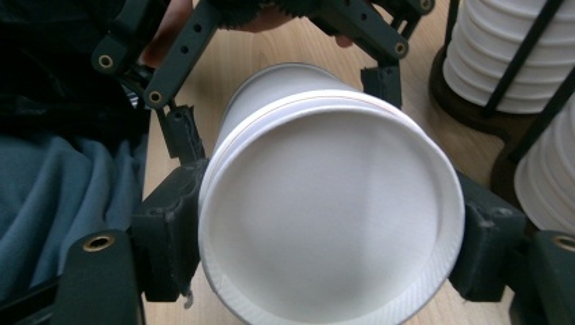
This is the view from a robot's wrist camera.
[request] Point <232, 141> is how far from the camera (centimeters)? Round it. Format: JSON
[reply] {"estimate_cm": 7}
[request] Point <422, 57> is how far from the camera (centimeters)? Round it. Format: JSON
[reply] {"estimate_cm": 26}
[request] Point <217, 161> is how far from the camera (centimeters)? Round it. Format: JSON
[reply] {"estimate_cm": 7}
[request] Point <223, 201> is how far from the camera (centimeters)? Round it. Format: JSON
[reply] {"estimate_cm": 7}
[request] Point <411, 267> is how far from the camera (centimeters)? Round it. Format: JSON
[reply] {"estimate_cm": 7}
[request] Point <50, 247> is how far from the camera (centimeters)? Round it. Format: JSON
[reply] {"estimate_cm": 21}
